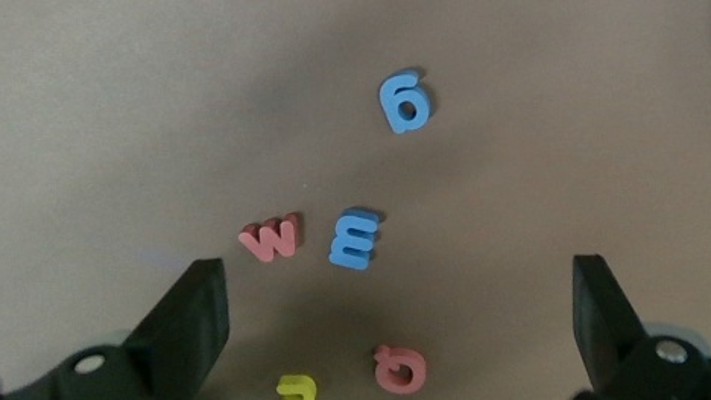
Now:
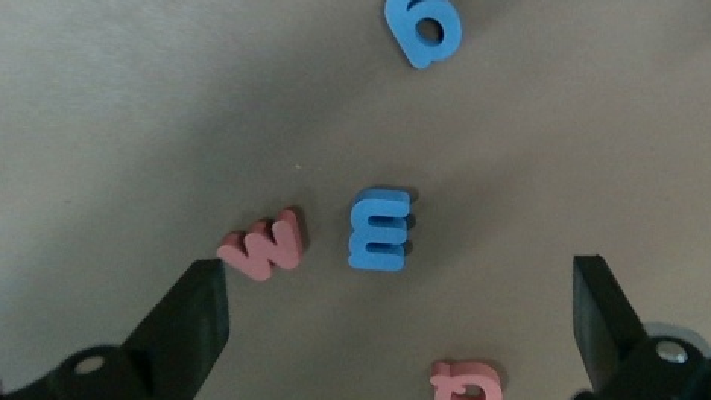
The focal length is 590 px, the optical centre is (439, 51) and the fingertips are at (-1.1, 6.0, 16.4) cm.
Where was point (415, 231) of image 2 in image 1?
[379, 244]
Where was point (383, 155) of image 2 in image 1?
[365, 187]
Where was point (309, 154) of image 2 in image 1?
[313, 177]
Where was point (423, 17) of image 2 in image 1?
[404, 100]
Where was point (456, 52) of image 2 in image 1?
[423, 126]
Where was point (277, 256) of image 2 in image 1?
[279, 246]
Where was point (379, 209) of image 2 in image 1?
[356, 223]
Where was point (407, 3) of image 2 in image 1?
[395, 90]
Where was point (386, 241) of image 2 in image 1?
[357, 247]
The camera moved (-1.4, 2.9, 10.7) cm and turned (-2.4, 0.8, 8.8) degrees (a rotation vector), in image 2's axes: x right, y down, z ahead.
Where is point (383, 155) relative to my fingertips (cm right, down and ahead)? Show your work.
Match in image 1: (365, 187)
Lens distortion: small
Without the rotation = (365, 187) rotated by (2.4, -0.8, -8.8) degrees = (377, 172)
Parallax in y = 172 - 155 = 17 px
Pixels from centre = 172 - 51 = 121 px
Depth = (focal length * move down - pixels from centre * move ahead) / parallax = (590 * 2.9 - 121 * 10.7) / 17 = (1711 - 1294.7) / 17 = 416.3 / 17 = 24.5 cm
Right of the camera = (x - centre x) * depth / focal length = (383 - 439) * 24.5 / 590 = -2.3 cm
Down from the camera = (y - centre y) * depth / focal length = (155 - 51) * 24.5 / 590 = 4.3 cm
Offset = (right, down, depth) - fingertips = (-2.3, 4.3, 24.5) - (-1.1, 6.0, 16.4) = (-1.2, -1.7, 8.1) cm
Between the fingers? no
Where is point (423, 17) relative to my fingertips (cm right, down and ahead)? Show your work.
Match in image 1: (404, 100)
Lens distortion: small
Without the rotation = (404, 100) rotated by (2.4, -0.8, -8.8) degrees = (402, 81)
Parallax in y = 81 - 17 = 64 px
Pixels from centre = 81 - 51 = 30 px
Depth = (focal length * move down - pixels from centre * move ahead) / parallax = (590 * 2.9 - 30 * 10.7) / 64 = (1711 - 321) / 64 = 1390 / 64 = 21.7 cm
Right of the camera = (x - centre x) * depth / focal length = (423 - 439) * 21.7 / 590 = -0.6 cm
Down from the camera = (y - centre y) * depth / focal length = (17 - 51) * 21.7 / 590 = -1.3 cm
Offset = (right, down, depth) - fingertips = (-0.6, -1.3, 21.7) - (-1.1, 6.0, 16.4) = (0.5, -7.3, 5.3) cm
Between the fingers? no
